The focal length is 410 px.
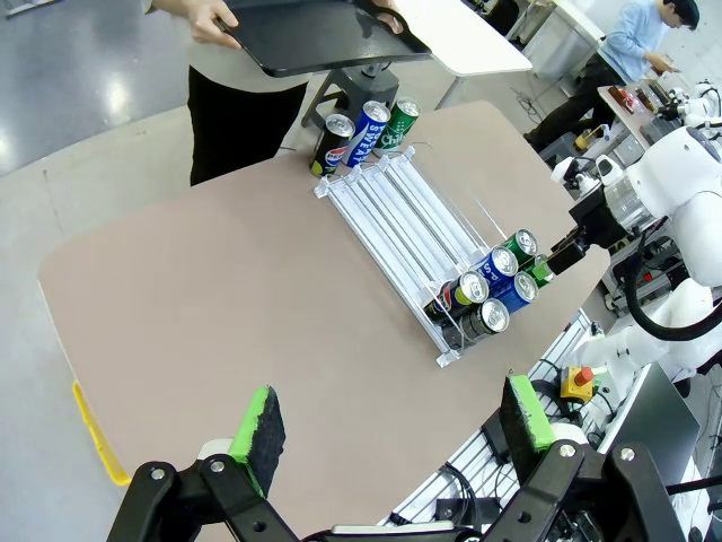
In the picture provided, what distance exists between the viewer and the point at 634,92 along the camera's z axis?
2.02 meters

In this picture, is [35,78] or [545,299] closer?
[545,299]

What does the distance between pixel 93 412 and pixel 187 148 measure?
150.4 centimetres

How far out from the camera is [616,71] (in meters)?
1.79

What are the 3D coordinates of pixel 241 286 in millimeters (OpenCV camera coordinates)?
(-177, 15, 593)

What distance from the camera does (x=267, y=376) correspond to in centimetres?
55.2

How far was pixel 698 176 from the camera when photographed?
38.7 cm

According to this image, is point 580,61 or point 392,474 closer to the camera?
point 392,474

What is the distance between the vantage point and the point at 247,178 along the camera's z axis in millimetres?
673

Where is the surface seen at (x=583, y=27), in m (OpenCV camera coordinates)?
(1.897, -2.112, 2.645)

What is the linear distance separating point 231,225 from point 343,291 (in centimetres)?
20.9

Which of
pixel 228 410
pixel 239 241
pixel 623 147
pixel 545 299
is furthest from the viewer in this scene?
pixel 623 147

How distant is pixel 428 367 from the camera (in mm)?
651

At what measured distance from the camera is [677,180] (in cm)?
40.9

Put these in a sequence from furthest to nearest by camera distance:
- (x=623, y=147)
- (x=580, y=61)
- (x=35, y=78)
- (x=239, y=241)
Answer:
1. (x=580, y=61)
2. (x=623, y=147)
3. (x=35, y=78)
4. (x=239, y=241)

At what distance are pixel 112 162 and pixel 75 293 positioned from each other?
1.31 m

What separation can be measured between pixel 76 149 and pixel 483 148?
5.451 feet

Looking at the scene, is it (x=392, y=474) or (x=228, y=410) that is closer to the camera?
(x=228, y=410)

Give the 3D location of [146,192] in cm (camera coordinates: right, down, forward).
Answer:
(-88.3, -34.5, 150.1)

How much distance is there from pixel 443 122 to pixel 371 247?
18.05 inches

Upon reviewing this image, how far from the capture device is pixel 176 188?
1.57 m

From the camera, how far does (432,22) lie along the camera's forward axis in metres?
1.24

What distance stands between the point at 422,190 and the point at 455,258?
0.15m
